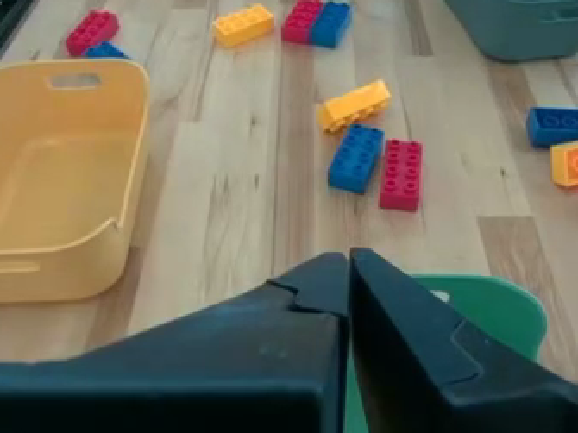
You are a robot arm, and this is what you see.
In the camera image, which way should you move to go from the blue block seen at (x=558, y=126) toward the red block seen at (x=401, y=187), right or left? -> left
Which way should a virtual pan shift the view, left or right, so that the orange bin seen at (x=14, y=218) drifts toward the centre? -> left
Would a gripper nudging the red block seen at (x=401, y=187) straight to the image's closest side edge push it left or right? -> right
